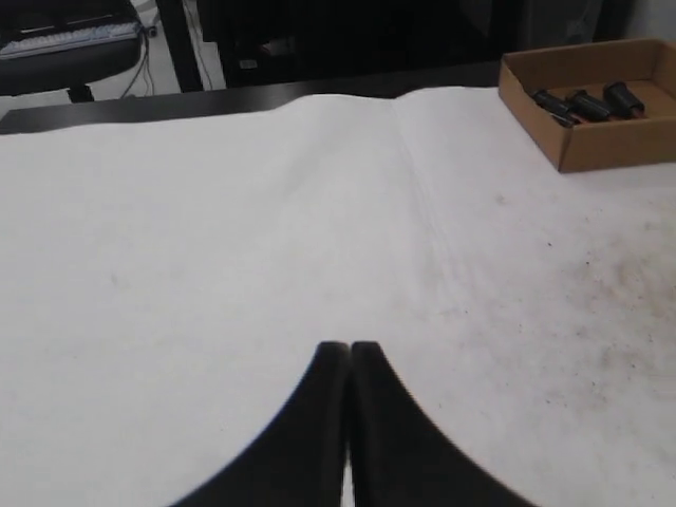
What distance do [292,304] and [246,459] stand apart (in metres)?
0.232

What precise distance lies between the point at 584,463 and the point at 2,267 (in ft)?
1.166

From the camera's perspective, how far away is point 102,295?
319mm

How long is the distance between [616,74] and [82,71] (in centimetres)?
148.6

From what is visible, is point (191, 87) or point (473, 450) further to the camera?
point (191, 87)

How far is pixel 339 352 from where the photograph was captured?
106mm

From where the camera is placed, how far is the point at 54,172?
1.452 feet

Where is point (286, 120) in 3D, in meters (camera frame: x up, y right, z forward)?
(0.103, -0.049, 0.487)

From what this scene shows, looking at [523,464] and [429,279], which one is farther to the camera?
[429,279]

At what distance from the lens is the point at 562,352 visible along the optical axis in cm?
26.4

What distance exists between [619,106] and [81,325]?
1.461 ft

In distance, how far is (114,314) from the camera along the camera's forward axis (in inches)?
12.03

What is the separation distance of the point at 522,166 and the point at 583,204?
59 mm

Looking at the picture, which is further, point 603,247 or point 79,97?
point 79,97

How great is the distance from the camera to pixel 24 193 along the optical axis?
0.418m

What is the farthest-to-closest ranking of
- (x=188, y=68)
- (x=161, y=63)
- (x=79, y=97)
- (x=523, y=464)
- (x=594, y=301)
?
(x=161, y=63), (x=79, y=97), (x=188, y=68), (x=594, y=301), (x=523, y=464)

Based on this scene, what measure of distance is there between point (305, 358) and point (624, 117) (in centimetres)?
35.4

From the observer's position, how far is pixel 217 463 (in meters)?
0.230

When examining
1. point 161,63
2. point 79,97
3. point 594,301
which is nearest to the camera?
point 594,301

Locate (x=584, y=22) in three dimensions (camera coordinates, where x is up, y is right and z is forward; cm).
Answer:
(57.6, 67.9, 145.7)

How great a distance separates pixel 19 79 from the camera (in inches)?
59.96

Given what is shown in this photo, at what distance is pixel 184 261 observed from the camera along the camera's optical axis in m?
0.339

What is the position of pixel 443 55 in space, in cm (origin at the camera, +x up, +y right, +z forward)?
(72.3, 42.9, 215.9)
